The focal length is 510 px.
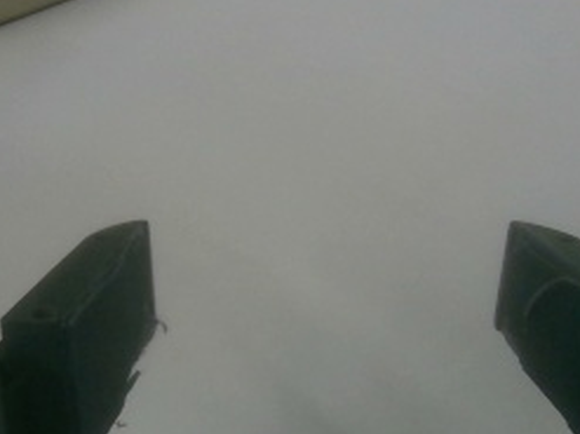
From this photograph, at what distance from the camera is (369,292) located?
7.52 inches

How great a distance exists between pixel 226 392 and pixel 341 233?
0.081 metres

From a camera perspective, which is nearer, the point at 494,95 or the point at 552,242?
the point at 552,242

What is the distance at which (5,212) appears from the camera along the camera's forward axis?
0.232 metres

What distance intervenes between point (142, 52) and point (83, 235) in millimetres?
166

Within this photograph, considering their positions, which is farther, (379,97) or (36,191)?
(379,97)

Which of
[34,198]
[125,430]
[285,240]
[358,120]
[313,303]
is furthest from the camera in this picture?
[358,120]

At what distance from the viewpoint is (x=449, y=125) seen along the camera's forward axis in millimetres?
263

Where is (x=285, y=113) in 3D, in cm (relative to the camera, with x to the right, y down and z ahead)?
(-0.3, -5.6, 27.7)

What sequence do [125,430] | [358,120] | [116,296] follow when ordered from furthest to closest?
[358,120] → [125,430] → [116,296]

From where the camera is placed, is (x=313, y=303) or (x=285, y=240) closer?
(x=313, y=303)

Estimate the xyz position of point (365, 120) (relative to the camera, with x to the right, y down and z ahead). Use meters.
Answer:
(0.039, -0.051, 0.269)

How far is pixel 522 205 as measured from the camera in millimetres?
220

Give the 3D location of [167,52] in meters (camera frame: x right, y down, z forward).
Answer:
(-0.080, -0.108, 0.334)

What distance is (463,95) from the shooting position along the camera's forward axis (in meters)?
0.282

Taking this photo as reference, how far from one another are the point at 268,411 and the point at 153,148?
0.501ft

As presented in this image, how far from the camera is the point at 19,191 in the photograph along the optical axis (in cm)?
24.2

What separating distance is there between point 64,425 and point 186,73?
0.274m

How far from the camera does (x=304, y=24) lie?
0.353m

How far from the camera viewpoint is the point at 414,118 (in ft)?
0.879

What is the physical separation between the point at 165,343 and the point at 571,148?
0.205 meters

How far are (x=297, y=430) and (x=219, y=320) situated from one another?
4.9 centimetres

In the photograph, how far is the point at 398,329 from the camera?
179 mm
